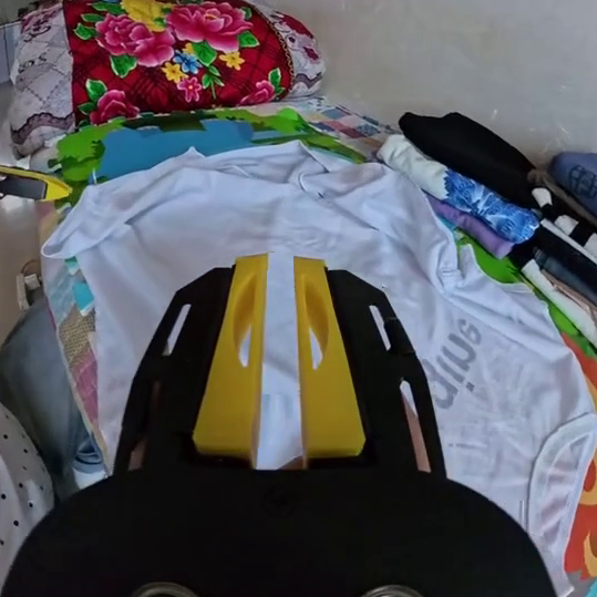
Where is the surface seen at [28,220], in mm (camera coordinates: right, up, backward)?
(-1251, 324, -1076)

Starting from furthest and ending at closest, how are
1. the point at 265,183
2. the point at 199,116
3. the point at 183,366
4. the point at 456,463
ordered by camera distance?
the point at 199,116 > the point at 265,183 > the point at 456,463 > the point at 183,366

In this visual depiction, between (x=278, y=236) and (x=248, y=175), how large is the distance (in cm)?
16.4

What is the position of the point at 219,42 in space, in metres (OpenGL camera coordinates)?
(-0.223, 0.741, -0.696)

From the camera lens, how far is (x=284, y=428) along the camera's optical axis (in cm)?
25.3

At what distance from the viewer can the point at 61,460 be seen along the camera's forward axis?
38.9 centimetres

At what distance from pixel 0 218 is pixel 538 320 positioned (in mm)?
1940

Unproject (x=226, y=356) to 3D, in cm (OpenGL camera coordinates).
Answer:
(-1.8, -1.5, -7.9)

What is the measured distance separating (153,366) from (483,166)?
65.8cm

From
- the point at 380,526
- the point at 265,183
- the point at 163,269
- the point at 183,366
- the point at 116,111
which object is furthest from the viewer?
the point at 116,111

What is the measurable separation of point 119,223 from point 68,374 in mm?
210

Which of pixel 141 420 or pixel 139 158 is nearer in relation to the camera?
pixel 141 420

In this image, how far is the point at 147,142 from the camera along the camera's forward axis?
0.556 metres

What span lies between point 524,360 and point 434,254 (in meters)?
0.194

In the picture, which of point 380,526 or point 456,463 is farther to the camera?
point 456,463

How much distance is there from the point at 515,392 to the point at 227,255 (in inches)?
15.63

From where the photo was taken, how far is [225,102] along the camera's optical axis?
0.753 metres

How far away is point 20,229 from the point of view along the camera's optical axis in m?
1.039

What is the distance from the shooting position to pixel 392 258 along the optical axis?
0.439 m

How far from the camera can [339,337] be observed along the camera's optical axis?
86 mm

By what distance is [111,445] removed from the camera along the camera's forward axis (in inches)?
8.56

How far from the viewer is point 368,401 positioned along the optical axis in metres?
0.071

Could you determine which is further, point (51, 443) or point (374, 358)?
point (51, 443)
